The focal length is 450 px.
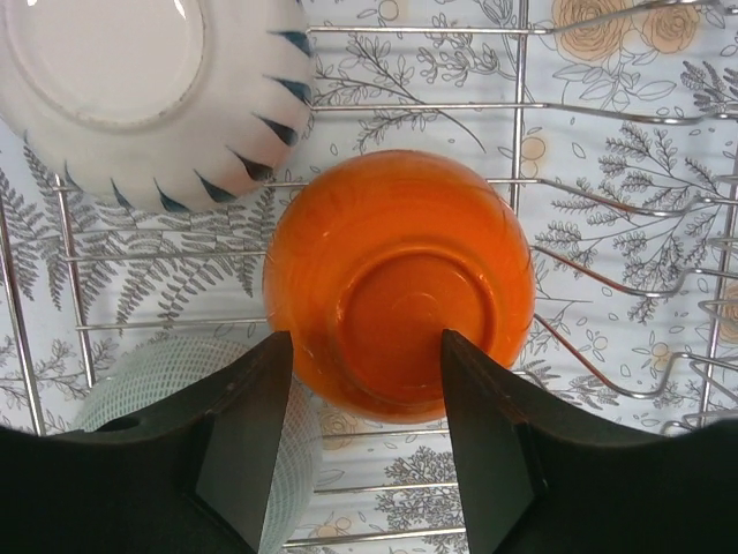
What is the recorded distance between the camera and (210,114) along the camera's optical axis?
135 mm

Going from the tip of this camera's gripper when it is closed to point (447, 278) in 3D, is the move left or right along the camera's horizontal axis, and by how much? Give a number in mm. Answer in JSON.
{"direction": "right", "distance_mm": 26}

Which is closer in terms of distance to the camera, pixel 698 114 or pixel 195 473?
pixel 195 473

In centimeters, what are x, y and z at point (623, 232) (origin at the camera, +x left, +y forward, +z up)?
(-13.3, 23.5, 2.6)

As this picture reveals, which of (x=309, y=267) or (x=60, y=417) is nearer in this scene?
(x=309, y=267)

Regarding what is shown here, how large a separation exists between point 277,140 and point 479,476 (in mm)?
121

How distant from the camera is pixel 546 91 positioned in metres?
0.217

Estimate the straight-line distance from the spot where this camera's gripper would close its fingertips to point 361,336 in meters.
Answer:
0.004

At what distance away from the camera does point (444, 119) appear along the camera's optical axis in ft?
0.705

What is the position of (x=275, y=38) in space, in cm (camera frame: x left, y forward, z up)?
(2.9, 13.8, 7.4)

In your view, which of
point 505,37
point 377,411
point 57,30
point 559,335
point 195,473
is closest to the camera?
point 195,473

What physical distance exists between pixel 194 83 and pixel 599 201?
195mm

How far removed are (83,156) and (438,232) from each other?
109 millimetres

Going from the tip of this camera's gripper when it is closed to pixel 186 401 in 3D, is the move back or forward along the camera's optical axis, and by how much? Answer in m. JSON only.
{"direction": "back", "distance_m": 0.062}

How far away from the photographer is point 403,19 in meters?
0.204

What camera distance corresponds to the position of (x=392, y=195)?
0.147 meters

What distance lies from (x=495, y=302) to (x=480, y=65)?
126mm

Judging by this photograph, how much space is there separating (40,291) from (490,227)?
0.684 ft

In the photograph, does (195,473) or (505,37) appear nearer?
(195,473)

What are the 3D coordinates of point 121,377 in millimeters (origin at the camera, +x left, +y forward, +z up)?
(99, 179, -38)

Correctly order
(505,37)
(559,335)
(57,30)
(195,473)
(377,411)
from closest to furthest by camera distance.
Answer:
(195,473) → (57,30) → (377,411) → (505,37) → (559,335)

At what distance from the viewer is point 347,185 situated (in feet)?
0.509

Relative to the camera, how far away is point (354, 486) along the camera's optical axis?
0.828ft

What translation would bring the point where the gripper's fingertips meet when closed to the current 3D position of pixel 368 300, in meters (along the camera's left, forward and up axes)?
(-0.001, -0.006, 0.013)

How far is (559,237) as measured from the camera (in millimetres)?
233

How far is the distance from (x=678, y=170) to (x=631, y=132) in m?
0.034

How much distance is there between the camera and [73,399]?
0.744 ft
